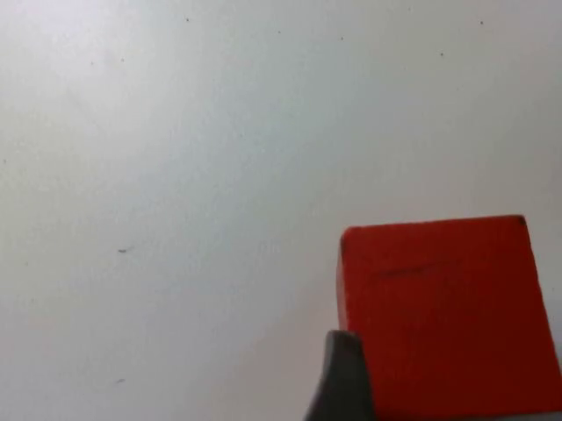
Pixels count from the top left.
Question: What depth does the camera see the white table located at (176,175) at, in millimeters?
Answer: 209

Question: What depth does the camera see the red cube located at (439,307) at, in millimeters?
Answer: 128

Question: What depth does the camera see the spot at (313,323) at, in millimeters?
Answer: 184

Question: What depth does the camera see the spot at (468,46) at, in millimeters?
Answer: 223

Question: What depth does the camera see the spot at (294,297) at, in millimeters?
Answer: 188

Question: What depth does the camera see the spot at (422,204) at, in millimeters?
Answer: 198

